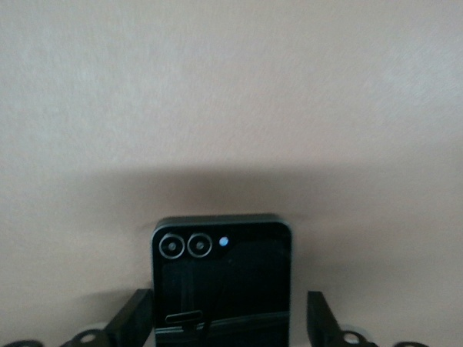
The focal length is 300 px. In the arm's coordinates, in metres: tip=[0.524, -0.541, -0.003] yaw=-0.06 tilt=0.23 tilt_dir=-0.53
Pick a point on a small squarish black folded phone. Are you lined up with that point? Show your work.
Small squarish black folded phone: at (224, 292)
Where the gripper would land: (229, 300)
Offset right in the picture ≈ -0.005 m
Offset up in the picture ≈ 0.013 m
Picture right, in the arm's axes = (cos(yaw), sin(yaw)) = (cos(-0.06), sin(-0.06)) = (0.998, -0.060)
Picture up, in the arm's axes = (-sin(yaw), cos(yaw)) = (0.060, 0.998)
Move = offset right × picture right + offset up × picture up = -0.005 × (0.998, -0.060) + 0.013 × (0.060, 0.998) = (-0.004, 0.013) m
New position = tip + move = (0.524, -0.541) + (-0.004, 0.013) = (0.520, -0.528) m
Length of the move = √((-0.004)² + 0.013²) = 0.014 m
Lined up (within 0.02 m)? 0.014 < 0.02, so yes
